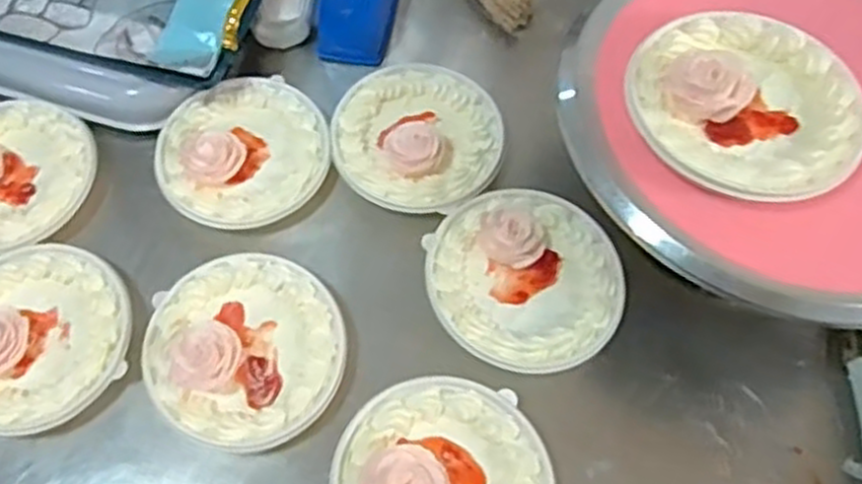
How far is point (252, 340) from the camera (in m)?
0.53
